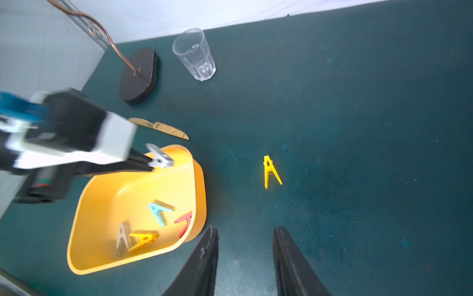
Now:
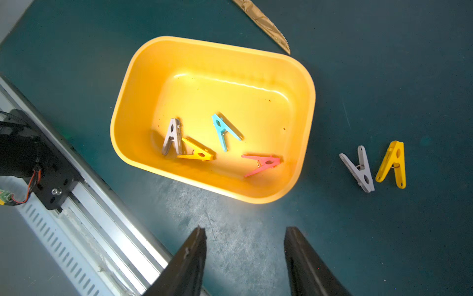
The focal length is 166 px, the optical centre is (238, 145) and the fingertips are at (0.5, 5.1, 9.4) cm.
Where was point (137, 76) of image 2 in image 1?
[87, 206]
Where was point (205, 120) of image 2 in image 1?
[146, 211]
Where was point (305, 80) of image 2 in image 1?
[185, 152]
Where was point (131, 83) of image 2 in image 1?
[82, 213]
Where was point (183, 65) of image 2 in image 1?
[123, 182]
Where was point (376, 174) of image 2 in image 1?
[264, 183]
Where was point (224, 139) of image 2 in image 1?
[161, 217]
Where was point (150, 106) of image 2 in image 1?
[104, 223]
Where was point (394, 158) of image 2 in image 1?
[267, 167]
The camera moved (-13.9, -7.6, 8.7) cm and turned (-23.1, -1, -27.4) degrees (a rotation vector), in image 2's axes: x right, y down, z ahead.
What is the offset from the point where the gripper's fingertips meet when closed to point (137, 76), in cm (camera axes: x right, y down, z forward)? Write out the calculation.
Same point in image 1: (87, 206)
Lens distortion: small
Corrected for the turn = (87, 206) rotated by (23.1, 1, 27.4) degrees = (94, 64)
Disparity in x = 94 - 137 = -43 px
Pixels from centre = 94 - 238 = -144 px
Depth = (focal length · move right - pixels from centre · move ahead) / disparity = (166 · (-13.9) - (-144) · 8.7) / (-43) = (-2307.4 - (-1252.8)) / (-43) = -1054.6 / (-43) = 24.5 cm
Right of the camera ≈ -14.9 cm
Down from the camera ≈ -9.6 cm
From the fingertips = (right, down, depth) - fingertips = (-14.9, -9.6, 24.5) - (0.5, 5.1, 9.4) = (-15.4, -14.7, 15.1) cm
If I closed now, would that point be between the fingertips? no
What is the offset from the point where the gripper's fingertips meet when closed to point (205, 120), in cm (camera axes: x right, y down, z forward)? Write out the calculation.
Same point in image 1: (146, 211)
Lens distortion: small
Corrected for the turn = (146, 211) rotated by (23.1, 1, 27.4) degrees = (148, 97)
Disparity in x = 148 - 205 = -57 px
Pixels from centre = 148 - 238 = -90 px
Depth = (focal length · move right - pixels from centre · move ahead) / disparity = (166 · (-13.9) - (-90) · 8.7) / (-57) = (-2307.4 - (-783)) / (-57) = -1524.4 / (-57) = 26.7 cm
Right of the camera = (x - centre x) · depth / focal length = (205 - 238) · 26.7 / 166 = -5.3 cm
Down from the camera = (y - centre y) · depth / focal length = (120 - 145) · 26.7 / 166 = -4.0 cm
From the fingertips = (right, down, depth) - fingertips = (-5.3, -4.0, 26.7) - (0.5, 5.1, 9.4) = (-5.8, -9.1, 17.3) cm
If I closed now, would that point be between the fingertips? no
